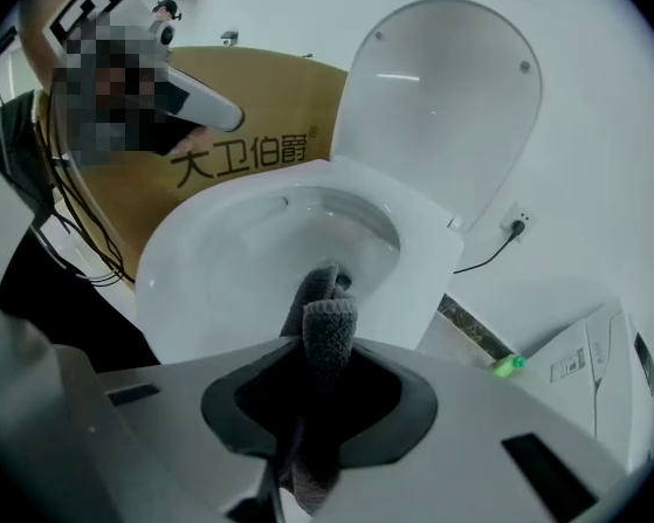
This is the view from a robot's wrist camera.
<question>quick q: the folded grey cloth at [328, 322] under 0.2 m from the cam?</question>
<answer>Yes.</answer>
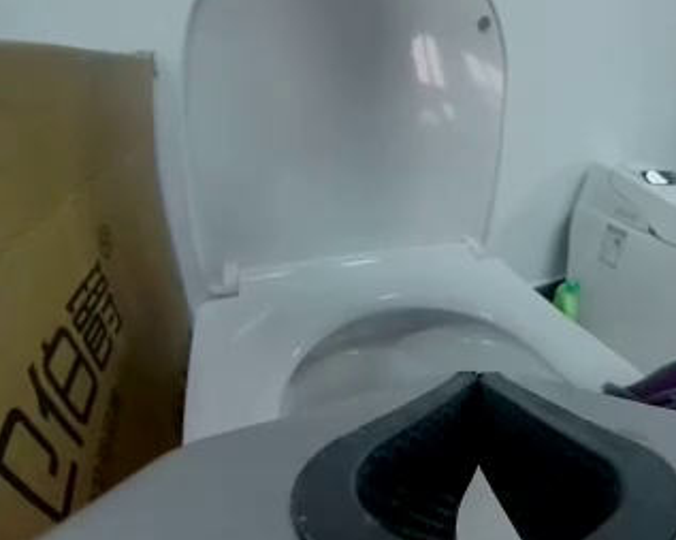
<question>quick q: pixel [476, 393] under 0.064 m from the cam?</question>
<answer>No.</answer>
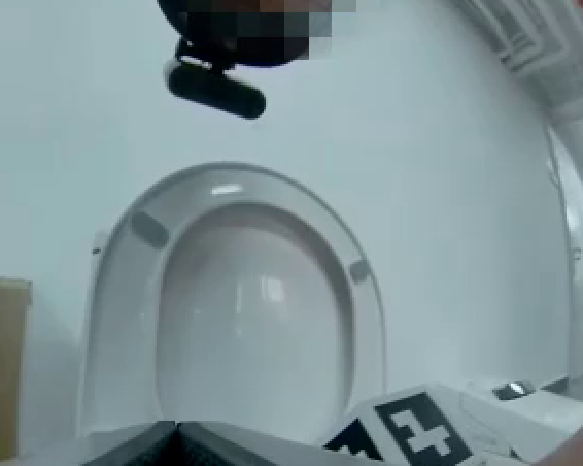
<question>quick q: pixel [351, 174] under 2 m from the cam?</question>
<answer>Yes.</answer>
